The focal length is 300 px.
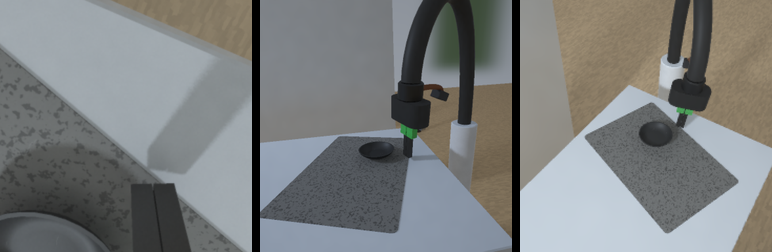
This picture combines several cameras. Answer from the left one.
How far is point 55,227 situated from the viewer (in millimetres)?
192

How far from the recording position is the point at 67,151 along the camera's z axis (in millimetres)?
171

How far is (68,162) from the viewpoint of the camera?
0.572 feet

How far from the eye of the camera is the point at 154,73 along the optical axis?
147mm

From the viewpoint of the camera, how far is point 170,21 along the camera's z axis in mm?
713
